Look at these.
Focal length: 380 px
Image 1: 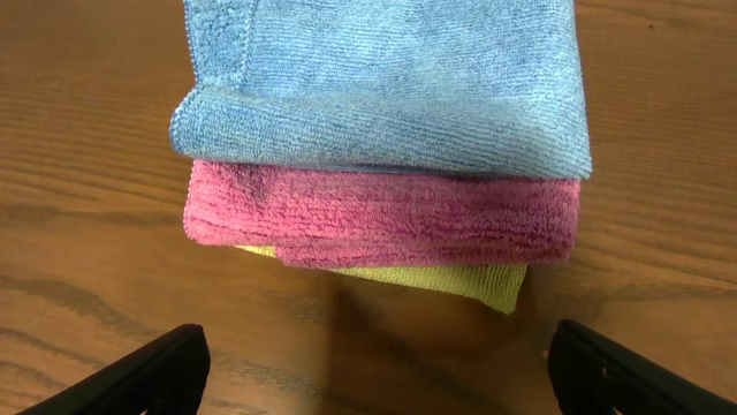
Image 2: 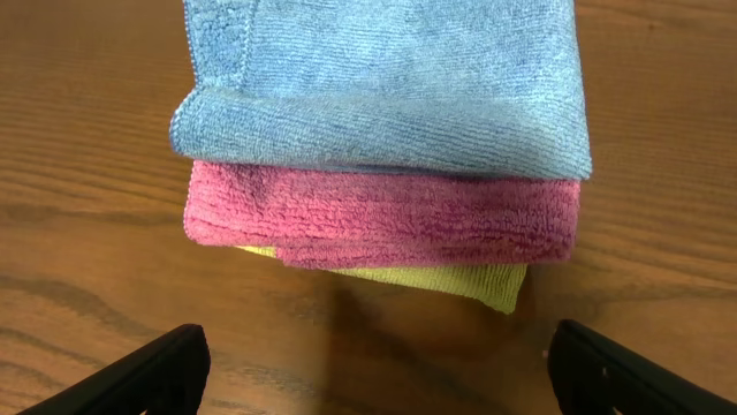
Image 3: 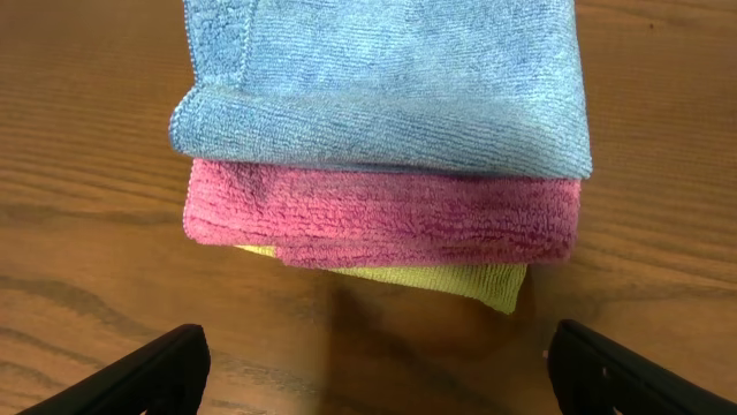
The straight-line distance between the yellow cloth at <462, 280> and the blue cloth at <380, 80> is 9cm.
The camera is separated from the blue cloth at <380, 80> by 15cm.
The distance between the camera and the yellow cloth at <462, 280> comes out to 17cm.
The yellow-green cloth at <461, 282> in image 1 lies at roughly 17cm from the camera.
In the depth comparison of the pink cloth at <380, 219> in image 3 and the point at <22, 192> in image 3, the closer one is the pink cloth at <380, 219> in image 3.
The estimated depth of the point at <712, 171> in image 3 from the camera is 20cm.
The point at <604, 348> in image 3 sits 8cm from the camera.
